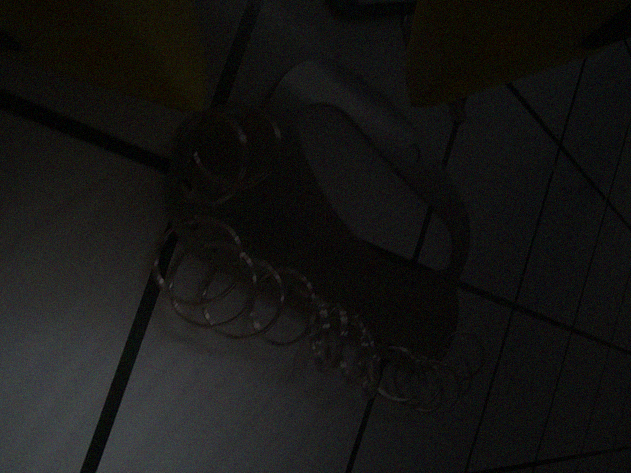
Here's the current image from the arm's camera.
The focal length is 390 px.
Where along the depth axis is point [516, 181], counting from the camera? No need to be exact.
207 mm

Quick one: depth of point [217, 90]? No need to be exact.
105 mm

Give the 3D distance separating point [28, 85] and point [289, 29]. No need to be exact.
69 mm

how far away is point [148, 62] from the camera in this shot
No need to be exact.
68 mm

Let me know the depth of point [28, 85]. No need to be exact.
81 mm

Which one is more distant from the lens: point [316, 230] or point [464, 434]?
Point [464, 434]

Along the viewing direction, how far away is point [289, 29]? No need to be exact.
115 mm

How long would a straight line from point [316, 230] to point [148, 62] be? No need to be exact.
76 mm

